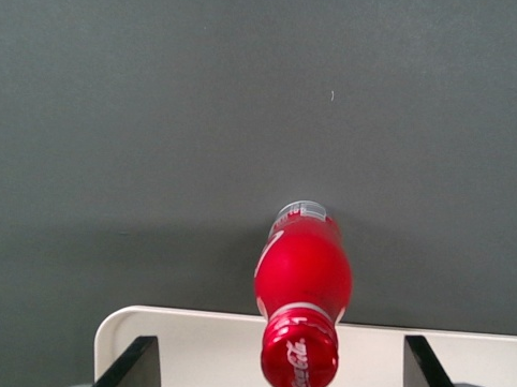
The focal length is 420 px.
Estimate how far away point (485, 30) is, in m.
0.29
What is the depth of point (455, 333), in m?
0.33
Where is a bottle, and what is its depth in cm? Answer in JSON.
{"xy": [304, 269], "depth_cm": 17.5}
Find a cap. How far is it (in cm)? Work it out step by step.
Pixel: (299, 358)
Edges: (262, 352), (337, 352)
Span in pixels = 337 - 262 = 75 px
Actual span ≈ 2.4 cm
Distance from the camera = focal length × actual span / span in pixels = 420 × 2.4 / 75 = 13.4 cm
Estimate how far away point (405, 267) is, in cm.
32.1
